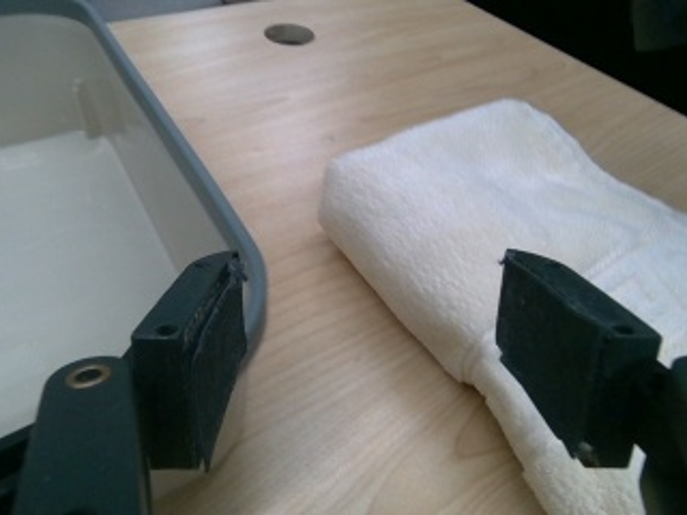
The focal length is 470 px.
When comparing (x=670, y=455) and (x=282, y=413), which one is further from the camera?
(x=282, y=413)

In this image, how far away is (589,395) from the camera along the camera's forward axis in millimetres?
73

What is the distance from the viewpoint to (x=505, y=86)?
42.9 cm

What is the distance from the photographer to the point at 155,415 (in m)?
0.069

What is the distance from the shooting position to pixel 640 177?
1.165 feet

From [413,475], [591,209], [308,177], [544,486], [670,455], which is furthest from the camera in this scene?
[308,177]

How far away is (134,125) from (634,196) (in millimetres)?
273

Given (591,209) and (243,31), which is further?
(243,31)

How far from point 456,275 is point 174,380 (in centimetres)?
14.9

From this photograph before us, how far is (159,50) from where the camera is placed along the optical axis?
40.3cm

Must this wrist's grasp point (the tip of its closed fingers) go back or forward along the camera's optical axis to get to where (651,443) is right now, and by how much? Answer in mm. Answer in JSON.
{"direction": "back", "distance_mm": 45}

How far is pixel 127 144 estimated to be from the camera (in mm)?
258

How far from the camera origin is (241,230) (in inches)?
5.80

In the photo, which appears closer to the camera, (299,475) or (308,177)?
(299,475)

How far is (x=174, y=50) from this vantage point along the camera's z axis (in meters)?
0.406

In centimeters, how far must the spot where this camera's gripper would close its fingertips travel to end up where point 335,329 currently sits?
12.3

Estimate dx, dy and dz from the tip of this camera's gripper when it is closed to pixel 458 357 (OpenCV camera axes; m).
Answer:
(0.042, 0.034, 0.080)

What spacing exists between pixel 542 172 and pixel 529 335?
0.209 m

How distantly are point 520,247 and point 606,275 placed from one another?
0.047m

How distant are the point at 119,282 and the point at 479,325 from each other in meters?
0.176

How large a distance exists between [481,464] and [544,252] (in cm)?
9.5

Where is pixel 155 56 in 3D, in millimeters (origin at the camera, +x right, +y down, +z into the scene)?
(-163, -173, 395)

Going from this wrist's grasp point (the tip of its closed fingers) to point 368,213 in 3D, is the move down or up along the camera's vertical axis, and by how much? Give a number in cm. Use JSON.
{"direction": "up", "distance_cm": 2.9}

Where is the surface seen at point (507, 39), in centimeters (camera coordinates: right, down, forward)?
(17.5, -23.2, 50.2)

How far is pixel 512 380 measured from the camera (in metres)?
0.178

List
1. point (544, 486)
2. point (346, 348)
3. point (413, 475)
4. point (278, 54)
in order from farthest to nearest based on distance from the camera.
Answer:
point (278, 54) → point (346, 348) → point (413, 475) → point (544, 486)

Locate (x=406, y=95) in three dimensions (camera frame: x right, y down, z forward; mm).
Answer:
(53, -138, 398)
